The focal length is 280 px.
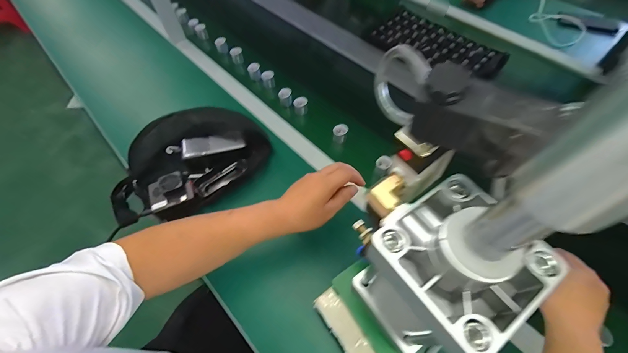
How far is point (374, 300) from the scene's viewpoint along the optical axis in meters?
0.244

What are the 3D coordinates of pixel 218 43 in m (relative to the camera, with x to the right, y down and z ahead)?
(-0.276, -0.385, 0.810)

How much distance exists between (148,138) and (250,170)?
233mm

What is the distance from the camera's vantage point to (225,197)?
22.55 inches

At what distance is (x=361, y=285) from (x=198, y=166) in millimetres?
452

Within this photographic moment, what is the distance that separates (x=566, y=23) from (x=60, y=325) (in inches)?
54.12

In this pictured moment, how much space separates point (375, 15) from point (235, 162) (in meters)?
1.153

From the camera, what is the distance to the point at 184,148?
22.80 inches

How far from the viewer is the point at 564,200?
83 millimetres

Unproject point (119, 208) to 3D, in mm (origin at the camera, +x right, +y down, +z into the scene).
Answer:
(-371, 62, 533)

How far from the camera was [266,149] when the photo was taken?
604 millimetres

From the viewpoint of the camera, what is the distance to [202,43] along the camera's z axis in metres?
0.961

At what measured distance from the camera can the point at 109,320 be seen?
0.975 ft

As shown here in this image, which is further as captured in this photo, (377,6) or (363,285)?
(377,6)

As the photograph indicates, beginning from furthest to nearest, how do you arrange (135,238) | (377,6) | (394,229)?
(377,6) → (135,238) → (394,229)

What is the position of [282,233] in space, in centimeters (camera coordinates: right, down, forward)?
(-4.5, 8.2, 40.0)

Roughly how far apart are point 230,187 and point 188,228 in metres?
0.193

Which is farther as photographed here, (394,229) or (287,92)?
(287,92)

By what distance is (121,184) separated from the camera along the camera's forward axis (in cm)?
56.4

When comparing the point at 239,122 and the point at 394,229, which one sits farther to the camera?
the point at 239,122

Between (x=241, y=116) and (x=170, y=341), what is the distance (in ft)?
1.546

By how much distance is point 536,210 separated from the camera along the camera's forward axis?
3.55 inches

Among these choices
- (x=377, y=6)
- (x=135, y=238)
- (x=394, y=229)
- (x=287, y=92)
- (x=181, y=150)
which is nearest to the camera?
(x=394, y=229)
